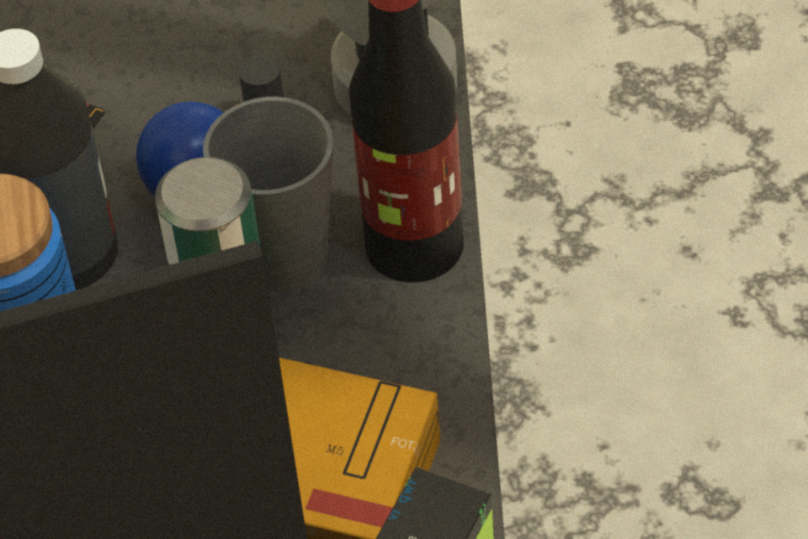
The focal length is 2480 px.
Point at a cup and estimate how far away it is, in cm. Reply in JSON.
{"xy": [279, 160], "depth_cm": 147.7}
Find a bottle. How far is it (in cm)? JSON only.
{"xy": [55, 153], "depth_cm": 140.3}
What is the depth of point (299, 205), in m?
1.416
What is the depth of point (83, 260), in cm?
147.8
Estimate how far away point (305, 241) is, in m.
1.449
